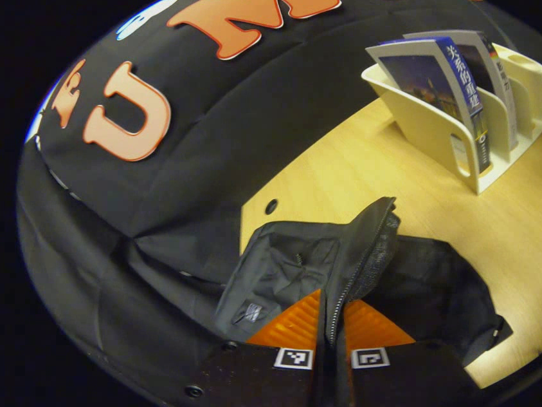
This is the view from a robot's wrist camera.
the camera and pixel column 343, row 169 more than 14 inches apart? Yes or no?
Yes
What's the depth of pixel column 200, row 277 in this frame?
The camera is 40.5 inches from pixel column 200, row 277.
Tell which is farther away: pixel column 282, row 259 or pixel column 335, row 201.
Pixel column 335, row 201 is the farther one.
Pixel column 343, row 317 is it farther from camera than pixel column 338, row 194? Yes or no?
No
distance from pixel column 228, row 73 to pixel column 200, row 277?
That's roughly 41.6 inches.
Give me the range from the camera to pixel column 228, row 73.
Maybe 17.4 inches.
